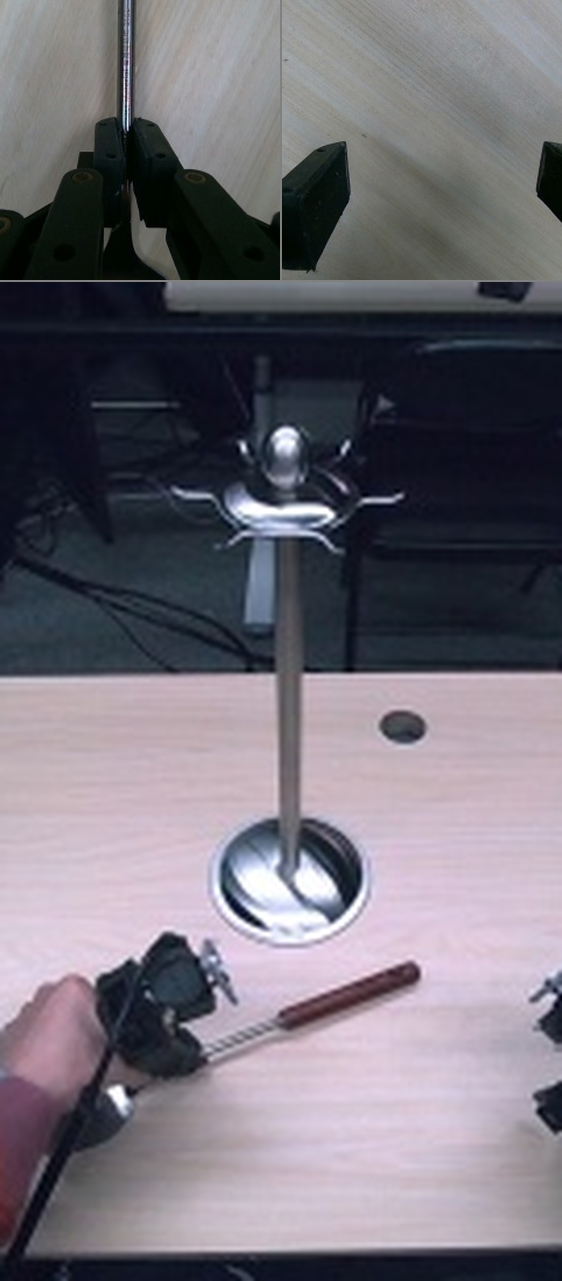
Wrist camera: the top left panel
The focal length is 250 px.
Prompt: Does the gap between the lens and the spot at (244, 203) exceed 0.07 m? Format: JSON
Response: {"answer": true}

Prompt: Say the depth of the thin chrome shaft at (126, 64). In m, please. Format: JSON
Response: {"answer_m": 0.097}

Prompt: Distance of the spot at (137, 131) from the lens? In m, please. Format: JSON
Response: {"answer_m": 0.093}

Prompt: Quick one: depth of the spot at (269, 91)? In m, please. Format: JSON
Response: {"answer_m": 0.124}

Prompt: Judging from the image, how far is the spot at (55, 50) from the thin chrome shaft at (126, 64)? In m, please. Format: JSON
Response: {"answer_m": 0.034}

